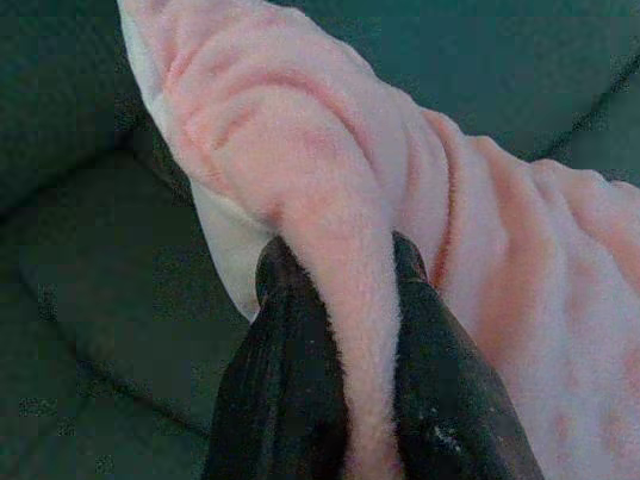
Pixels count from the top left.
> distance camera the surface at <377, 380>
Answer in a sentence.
In camera coordinates, the surface at <377, 380> has a depth of 6.1 centimetres.
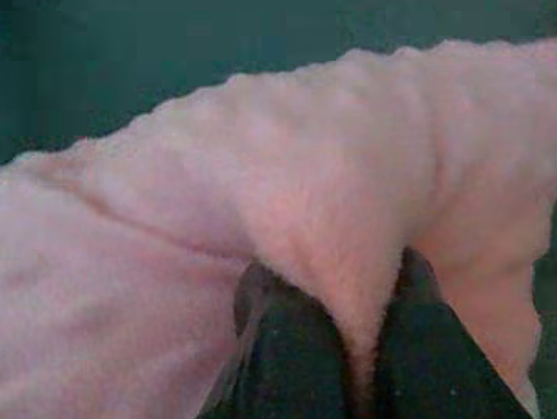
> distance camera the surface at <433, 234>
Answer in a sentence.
In camera coordinates, the surface at <433, 234> has a depth of 11.5 centimetres.
